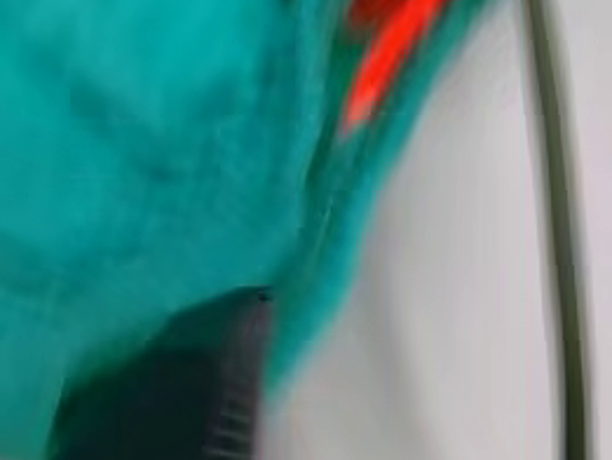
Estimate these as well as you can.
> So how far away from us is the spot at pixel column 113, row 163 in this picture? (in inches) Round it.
around 6 inches
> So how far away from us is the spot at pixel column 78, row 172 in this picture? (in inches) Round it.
around 6 inches
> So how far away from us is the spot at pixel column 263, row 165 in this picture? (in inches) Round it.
around 6 inches
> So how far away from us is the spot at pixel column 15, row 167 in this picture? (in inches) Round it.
around 6 inches
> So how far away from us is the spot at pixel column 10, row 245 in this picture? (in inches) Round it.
around 5 inches
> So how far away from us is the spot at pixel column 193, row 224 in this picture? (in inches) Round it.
around 6 inches
